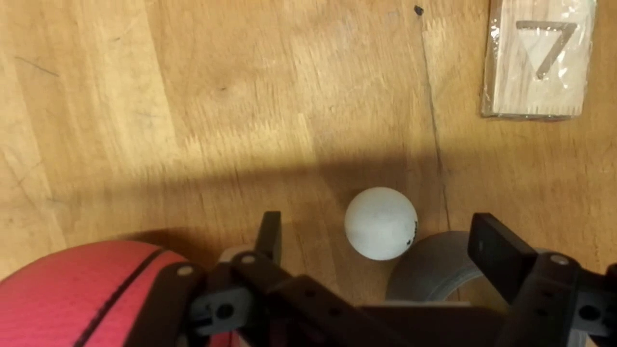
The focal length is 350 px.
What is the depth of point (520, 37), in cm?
19.7
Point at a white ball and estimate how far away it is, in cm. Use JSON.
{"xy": [380, 215], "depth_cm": 17.4}
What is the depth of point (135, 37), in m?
0.197
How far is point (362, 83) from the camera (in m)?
0.207
